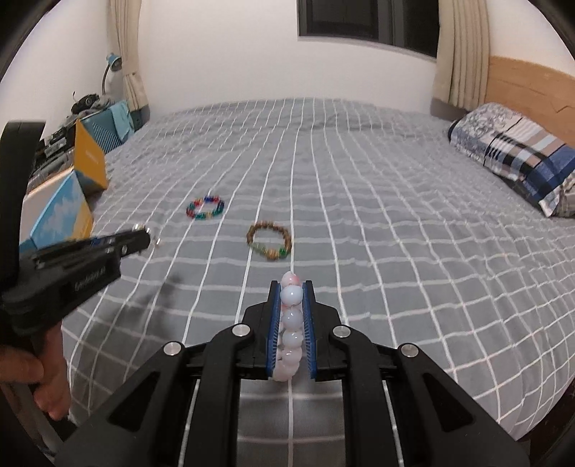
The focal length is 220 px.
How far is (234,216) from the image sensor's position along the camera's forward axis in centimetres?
31.4

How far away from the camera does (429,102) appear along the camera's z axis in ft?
3.073

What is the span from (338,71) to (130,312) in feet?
4.118

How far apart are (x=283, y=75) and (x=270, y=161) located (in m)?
0.793

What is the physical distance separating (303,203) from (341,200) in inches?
2.41

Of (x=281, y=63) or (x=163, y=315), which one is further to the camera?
(x=281, y=63)

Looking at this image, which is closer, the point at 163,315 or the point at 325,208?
the point at 163,315

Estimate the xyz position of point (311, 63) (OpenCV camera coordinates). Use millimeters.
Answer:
(88, -886, 894)

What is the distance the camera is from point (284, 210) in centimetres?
32.8

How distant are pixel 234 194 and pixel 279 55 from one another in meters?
0.995

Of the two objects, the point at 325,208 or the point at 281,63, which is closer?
the point at 325,208

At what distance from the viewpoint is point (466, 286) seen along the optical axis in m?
0.205

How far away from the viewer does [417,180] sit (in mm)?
425

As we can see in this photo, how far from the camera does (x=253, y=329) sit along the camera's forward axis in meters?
0.075

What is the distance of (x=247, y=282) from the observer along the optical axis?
227 mm

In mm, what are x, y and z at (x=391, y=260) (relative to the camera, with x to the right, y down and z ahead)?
(118, 31, 249)

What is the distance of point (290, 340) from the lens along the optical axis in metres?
0.106
